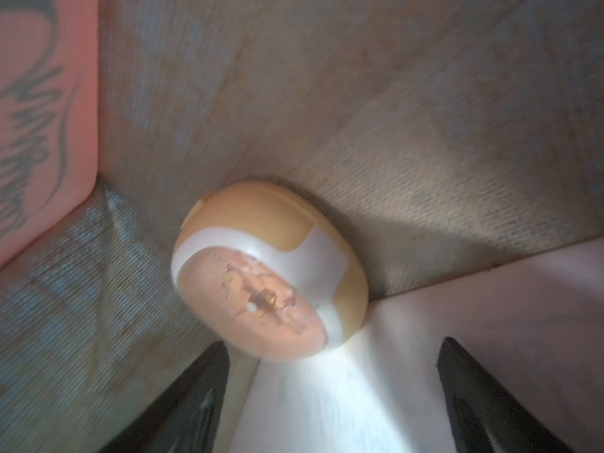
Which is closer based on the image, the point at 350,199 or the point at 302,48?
the point at 302,48

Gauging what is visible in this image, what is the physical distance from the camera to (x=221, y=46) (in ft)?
0.301

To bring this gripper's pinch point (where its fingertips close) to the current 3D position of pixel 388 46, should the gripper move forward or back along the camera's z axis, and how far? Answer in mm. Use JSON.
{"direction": "back", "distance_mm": 21}

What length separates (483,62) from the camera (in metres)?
0.068

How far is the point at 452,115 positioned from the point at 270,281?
88 millimetres

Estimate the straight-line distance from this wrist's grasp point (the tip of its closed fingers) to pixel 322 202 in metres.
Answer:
0.064

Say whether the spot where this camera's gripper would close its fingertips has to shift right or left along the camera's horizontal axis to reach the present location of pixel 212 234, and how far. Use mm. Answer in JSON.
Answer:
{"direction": "left", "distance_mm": 49}

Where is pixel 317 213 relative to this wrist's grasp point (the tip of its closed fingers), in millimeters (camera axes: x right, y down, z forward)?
(-6, -55, 19)

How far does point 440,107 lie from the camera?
79mm

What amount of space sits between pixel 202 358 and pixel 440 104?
11.0 cm

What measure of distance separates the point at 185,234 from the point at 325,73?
0.278ft

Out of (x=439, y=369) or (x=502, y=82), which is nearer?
(x=502, y=82)

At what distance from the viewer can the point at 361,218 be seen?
4.50 inches

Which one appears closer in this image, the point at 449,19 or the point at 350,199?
the point at 449,19

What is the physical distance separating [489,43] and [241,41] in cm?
7.7

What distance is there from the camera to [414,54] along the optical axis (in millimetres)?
72

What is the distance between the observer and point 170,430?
0.226ft

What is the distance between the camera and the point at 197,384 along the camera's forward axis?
0.080 meters

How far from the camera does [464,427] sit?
0.255 feet

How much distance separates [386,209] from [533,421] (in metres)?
0.074

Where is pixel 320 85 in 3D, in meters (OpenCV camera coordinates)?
(0.007, -0.046, 0.088)

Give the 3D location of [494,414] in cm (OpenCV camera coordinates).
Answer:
(5.0, 4.5, 6.2)

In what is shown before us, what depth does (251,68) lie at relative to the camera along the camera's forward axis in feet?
0.306

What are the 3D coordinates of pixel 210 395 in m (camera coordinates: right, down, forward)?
(-0.030, 0.053, 0.089)
